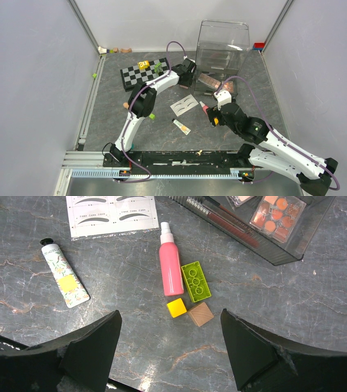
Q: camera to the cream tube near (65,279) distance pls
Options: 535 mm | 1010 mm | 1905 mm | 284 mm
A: 284 mm
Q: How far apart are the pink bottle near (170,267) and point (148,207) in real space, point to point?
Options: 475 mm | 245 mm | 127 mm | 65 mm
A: 127 mm
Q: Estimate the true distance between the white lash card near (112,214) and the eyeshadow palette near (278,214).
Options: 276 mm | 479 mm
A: 276 mm
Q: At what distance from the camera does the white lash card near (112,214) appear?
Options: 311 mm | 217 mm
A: 311 mm
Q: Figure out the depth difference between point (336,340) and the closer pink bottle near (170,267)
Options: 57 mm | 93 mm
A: 57 mm
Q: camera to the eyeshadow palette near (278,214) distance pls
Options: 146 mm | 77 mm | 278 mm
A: 278 mm
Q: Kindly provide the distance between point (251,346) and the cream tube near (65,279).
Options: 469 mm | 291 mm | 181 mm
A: 291 mm
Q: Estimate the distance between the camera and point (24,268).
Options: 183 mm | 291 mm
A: 291 mm
